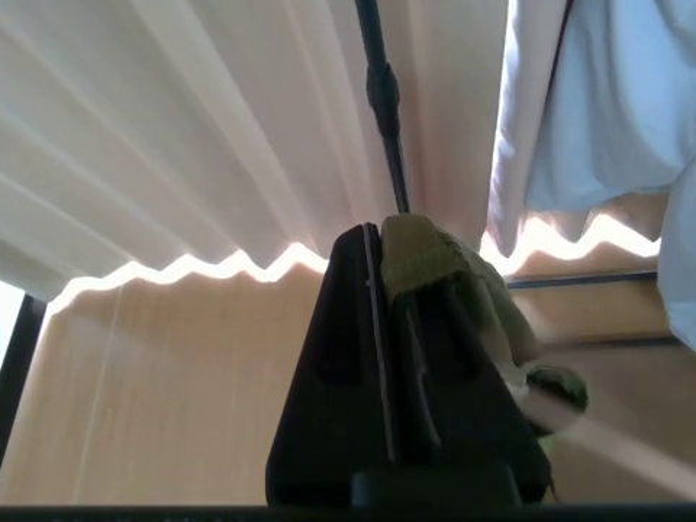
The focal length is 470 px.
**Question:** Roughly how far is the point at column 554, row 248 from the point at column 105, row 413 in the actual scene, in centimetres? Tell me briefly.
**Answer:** Straight line: 133.2 centimetres.

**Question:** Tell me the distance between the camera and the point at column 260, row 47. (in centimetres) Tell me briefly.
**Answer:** 68.1 centimetres, roughly.

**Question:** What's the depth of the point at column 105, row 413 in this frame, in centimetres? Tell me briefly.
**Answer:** Roughly 135.4 centimetres.

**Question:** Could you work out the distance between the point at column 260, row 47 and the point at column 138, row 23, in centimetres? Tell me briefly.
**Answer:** Roughly 17.9 centimetres.

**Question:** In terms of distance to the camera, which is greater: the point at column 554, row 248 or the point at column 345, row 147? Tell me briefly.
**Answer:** Farther: the point at column 554, row 248

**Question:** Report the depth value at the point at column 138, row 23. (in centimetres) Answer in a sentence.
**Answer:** I'd say 67.3 centimetres.

